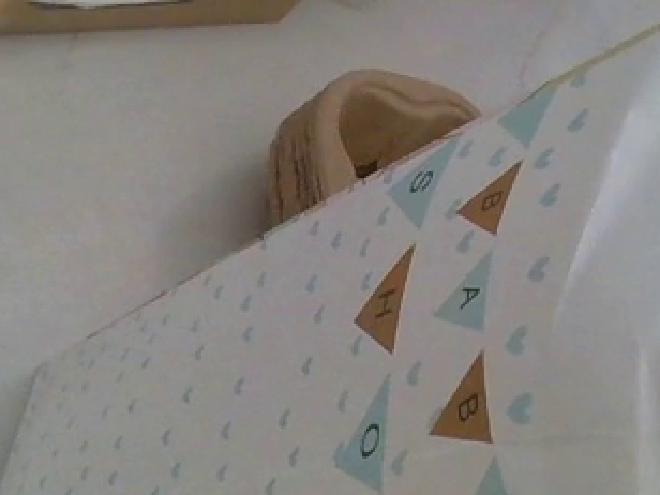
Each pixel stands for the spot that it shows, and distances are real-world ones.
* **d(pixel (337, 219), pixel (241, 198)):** 23.1 cm
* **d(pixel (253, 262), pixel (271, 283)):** 1.2 cm
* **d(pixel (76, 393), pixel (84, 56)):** 17.2 cm
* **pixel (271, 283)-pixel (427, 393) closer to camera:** Pixel (427, 393)
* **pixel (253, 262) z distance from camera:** 18.0 cm
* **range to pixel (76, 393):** 24.4 cm
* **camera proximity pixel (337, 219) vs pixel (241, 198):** Pixel (337, 219)
